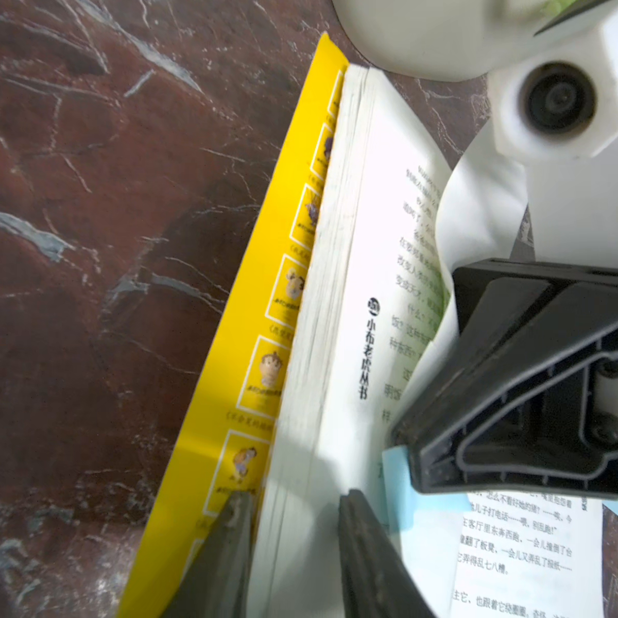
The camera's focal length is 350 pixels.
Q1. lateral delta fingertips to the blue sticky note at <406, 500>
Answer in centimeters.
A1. 3.1 cm right.

